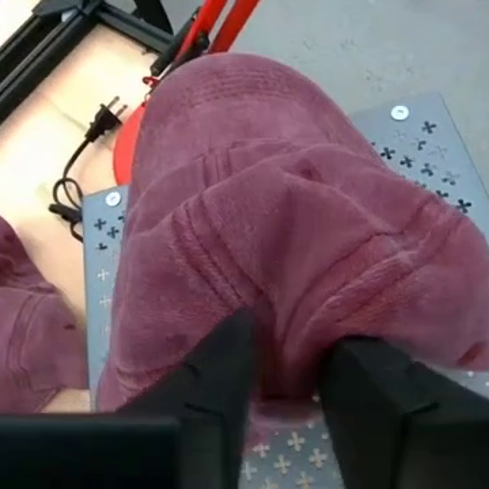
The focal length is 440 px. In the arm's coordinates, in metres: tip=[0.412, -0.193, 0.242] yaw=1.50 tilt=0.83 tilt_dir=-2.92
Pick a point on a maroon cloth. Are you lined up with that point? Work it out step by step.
Maroon cloth: at (281, 228)
Going straight down, the gripper lands at: (280, 323)
Error right in the image ≈ 0.004 m
Error up in the image ≈ 0.018 m
Image right, in the arm's axes = (cos(yaw), sin(yaw)) = (cos(1.50), sin(1.50)) = (0.071, 0.997)
Image up, in the arm's axes = (-sin(yaw), cos(yaw)) = (-0.997, 0.071)
Move = error right · image right + error up · image up = 0.004 · (0.071, 0.997) + 0.018 · (-0.997, 0.071) = (-0.018, 0.005) m
New position = tip + move = (0.412, -0.193) + (-0.018, 0.005) = (0.394, -0.188) m
Distance to move = √((-0.018)² + 0.005²) = 0.019 m
Lined up (within 0.02 m)? 0.019 < 0.02, so yes
